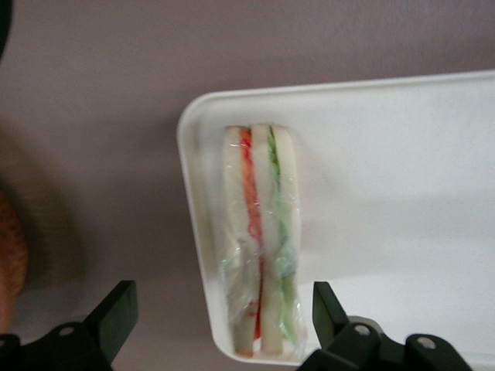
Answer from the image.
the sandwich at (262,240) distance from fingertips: 0.046 m
